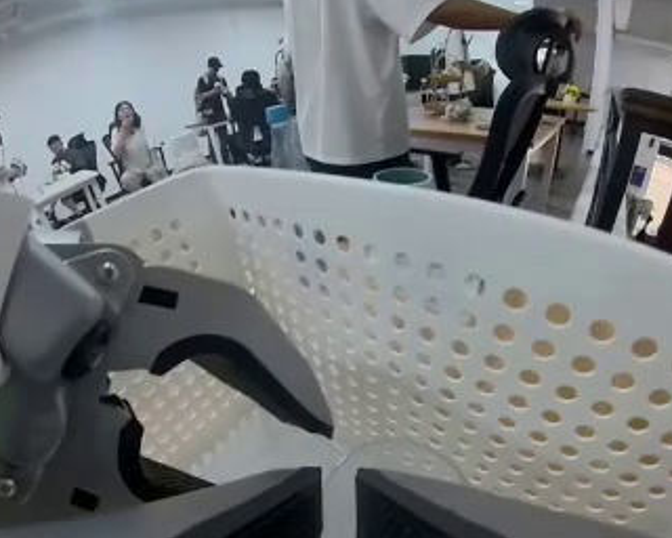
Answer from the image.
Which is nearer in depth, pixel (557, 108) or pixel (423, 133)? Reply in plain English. Pixel (423, 133) is in front.
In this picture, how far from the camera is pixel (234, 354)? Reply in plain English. Depth: 4.8 in.
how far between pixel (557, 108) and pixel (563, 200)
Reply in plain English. Close to 41.6 in.
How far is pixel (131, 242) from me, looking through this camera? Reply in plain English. The depth is 7.2 in.
